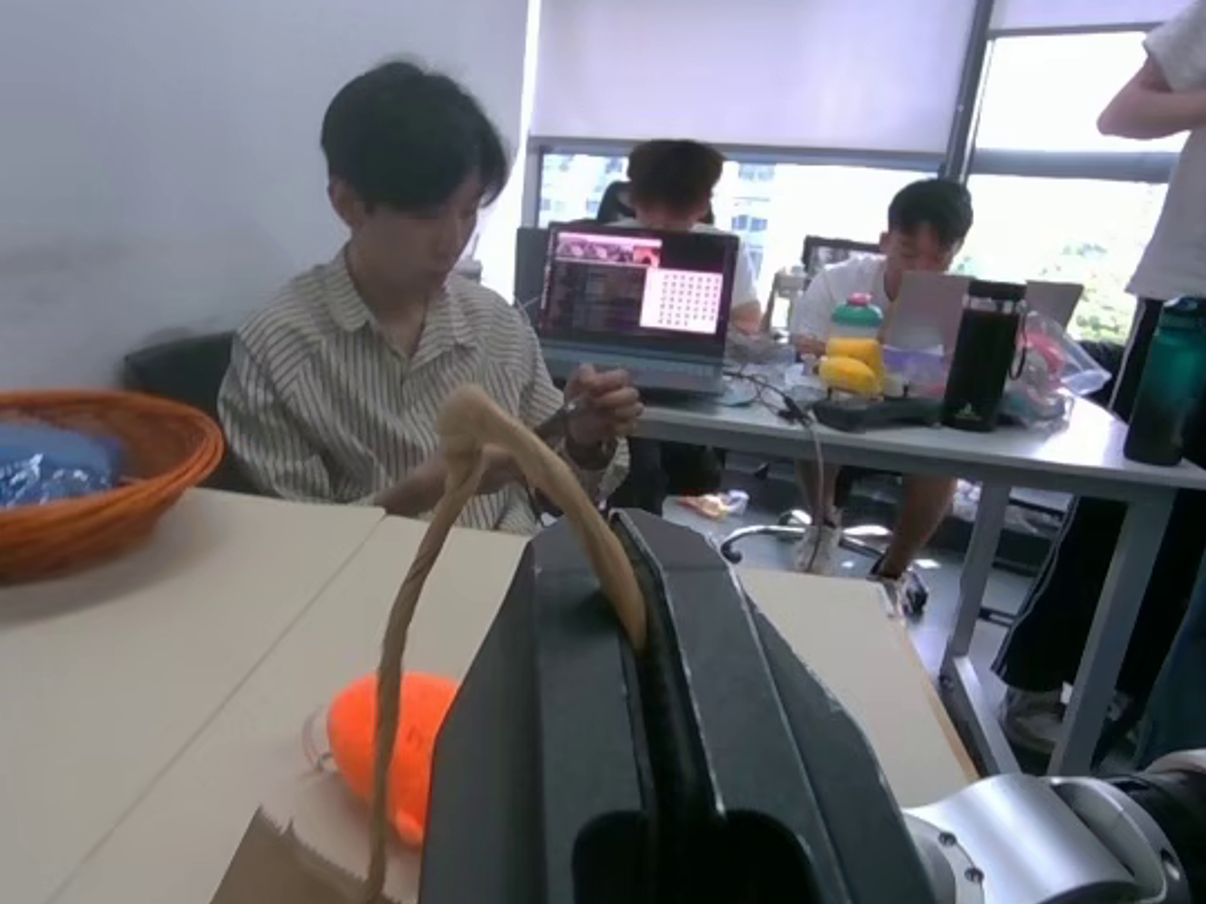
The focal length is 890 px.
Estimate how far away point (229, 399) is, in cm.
103.7
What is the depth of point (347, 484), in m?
1.049
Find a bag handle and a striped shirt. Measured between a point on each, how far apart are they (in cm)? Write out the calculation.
Bag handle: at (531, 453), depth: about 8.8 cm
Striped shirt: at (325, 408), depth: about 101.8 cm
Offset in the image plane: about 22.0 cm
Depth offset = 101.8 - 8.8 = 93.0 cm
Straight-line distance = sqrt(offset in the image plane^2 + depth offset^2) = sqrt(22.0^2 + 93.0^2) = 95.6 cm
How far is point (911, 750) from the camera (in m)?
0.498
